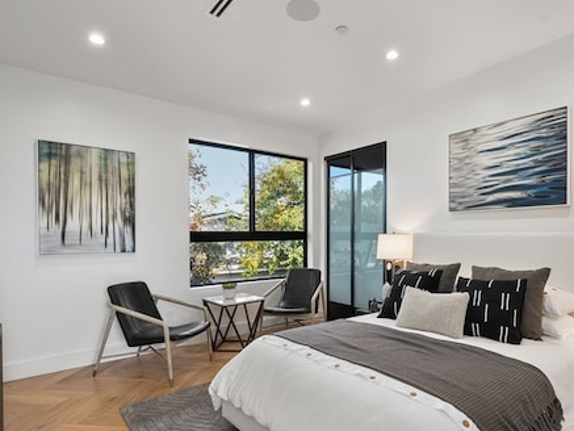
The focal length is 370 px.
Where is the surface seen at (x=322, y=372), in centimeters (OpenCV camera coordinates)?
(19, 82, 184)

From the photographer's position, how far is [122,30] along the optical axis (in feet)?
9.79

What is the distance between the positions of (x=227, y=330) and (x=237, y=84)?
2798mm

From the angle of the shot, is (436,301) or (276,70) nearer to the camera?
(436,301)

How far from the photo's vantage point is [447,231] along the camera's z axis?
3.63 meters

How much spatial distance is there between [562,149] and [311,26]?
222 cm

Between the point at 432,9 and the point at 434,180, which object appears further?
the point at 434,180

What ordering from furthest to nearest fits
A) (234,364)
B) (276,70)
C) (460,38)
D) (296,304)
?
(296,304) > (276,70) > (460,38) > (234,364)

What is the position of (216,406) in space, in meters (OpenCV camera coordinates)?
(-0.47, 1.30, 2.45)

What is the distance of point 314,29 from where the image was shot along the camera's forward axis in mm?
2832

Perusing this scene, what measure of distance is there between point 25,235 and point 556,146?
4.73 m

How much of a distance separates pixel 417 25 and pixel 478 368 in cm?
238

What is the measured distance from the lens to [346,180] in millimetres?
5197

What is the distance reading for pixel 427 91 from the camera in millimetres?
3897

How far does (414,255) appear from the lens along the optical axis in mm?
3794

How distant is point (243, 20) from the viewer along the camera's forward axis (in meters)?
2.76

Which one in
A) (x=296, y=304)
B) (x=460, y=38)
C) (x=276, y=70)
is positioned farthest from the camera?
(x=296, y=304)

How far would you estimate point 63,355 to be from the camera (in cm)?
372

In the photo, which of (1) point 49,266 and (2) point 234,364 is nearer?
(2) point 234,364

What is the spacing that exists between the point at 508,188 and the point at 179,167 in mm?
3539

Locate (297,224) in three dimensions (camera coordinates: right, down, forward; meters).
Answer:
(0.19, 0.14, 5.53)

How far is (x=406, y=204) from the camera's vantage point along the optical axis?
13.6ft

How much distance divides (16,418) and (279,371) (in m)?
2.10
